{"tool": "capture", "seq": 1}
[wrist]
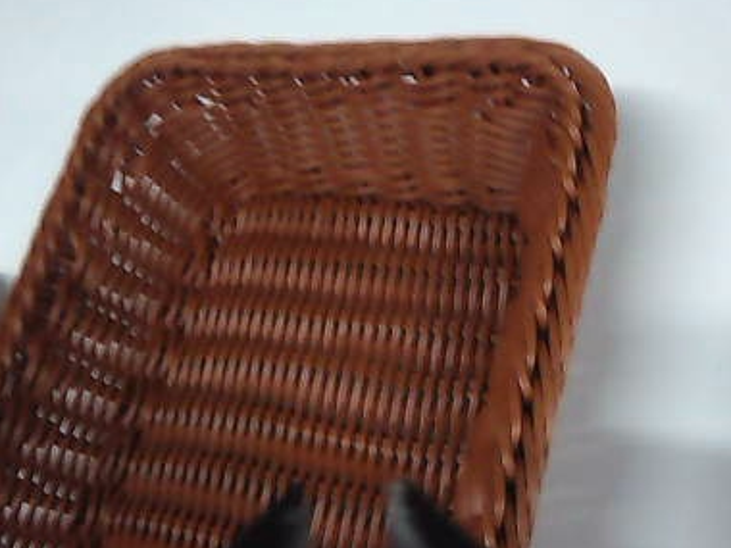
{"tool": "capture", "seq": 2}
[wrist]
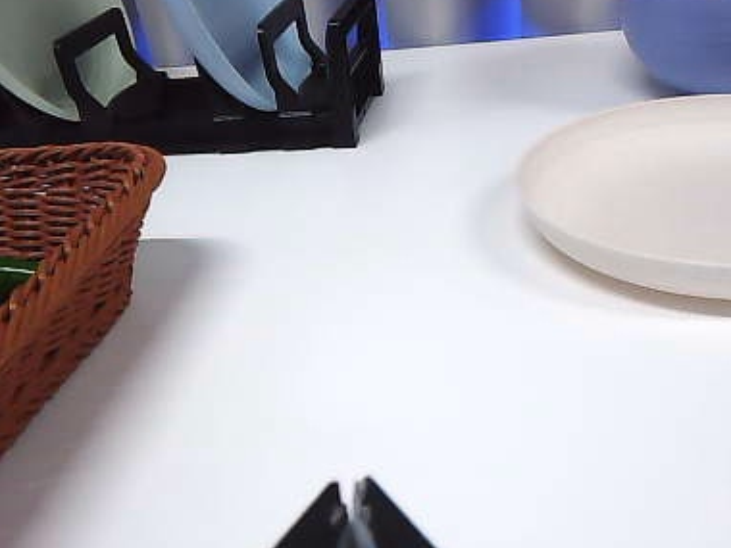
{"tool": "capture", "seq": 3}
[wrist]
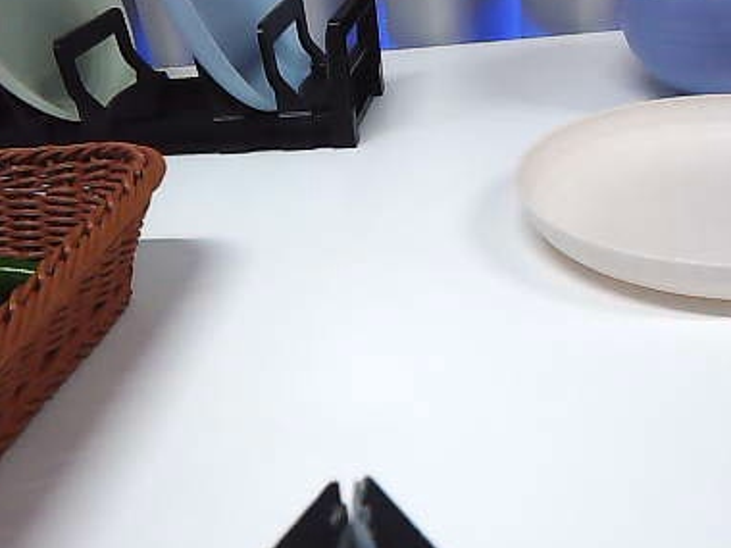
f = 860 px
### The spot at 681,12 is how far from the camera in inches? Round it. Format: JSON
{"value_in": 20}

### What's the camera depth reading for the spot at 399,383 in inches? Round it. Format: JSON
{"value_in": 14}

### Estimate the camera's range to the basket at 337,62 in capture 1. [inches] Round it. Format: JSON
{"value_in": 12}

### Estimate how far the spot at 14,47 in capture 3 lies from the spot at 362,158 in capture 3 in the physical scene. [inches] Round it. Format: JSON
{"value_in": 10}

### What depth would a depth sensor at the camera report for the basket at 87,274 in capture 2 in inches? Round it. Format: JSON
{"value_in": 14}

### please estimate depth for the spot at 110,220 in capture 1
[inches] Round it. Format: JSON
{"value_in": 13}

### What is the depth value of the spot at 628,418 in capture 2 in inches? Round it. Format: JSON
{"value_in": 12}

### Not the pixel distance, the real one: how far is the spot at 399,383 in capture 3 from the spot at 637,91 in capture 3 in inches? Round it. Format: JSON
{"value_in": 14}

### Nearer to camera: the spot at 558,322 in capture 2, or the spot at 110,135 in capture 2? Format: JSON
{"value": "spot at 558,322 in capture 2"}

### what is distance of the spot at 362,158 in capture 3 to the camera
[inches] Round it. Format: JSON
{"value_in": 22}

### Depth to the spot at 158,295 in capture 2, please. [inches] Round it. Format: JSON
{"value_in": 17}

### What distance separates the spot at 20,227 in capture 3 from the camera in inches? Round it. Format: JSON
{"value_in": 17}

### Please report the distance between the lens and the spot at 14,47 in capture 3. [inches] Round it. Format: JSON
{"value_in": 24}

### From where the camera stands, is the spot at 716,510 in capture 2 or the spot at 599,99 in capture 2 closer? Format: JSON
{"value": "spot at 716,510 in capture 2"}

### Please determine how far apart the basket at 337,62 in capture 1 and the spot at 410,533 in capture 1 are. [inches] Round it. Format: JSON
{"value_in": 9}

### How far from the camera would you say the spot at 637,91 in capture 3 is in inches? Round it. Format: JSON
{"value_in": 24}

